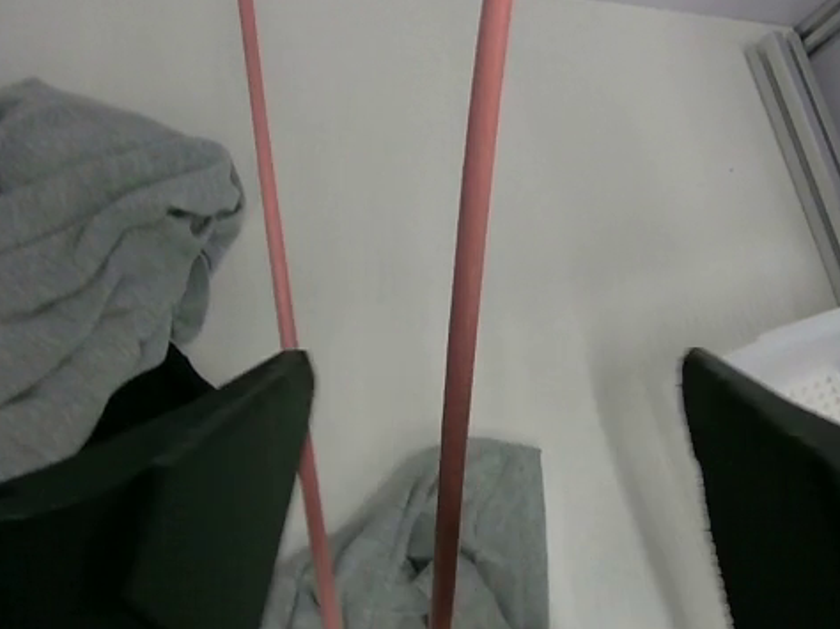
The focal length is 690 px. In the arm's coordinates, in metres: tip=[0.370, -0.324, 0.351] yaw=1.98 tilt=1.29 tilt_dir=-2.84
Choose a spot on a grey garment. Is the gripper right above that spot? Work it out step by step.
Grey garment: pixel (73, 224)
Where the gripper would land: (299, 498)
Offset right in the picture ≈ -0.148 m
Offset up in the picture ≈ 0.136 m
Picture right, in the arm's axes = (cos(yaw), sin(yaw)) = (cos(1.98), sin(1.98)) = (-0.398, 0.917)
Picture up, in the arm's axes = (-sin(yaw), cos(yaw)) = (-0.917, -0.398)
Move = offset right × picture right + offset up × picture up = -0.148 × (-0.398, 0.917) + 0.136 × (-0.917, -0.398) = (-0.066, -0.190) m
Target = tip + move = (0.370, -0.324) + (-0.066, -0.190) = (0.304, -0.514) m
Distance to move = √((-0.066)² + (-0.190)²) = 0.201 m
Lined up (within 0.02 m)? 0.201 ≥ 0.02, so no
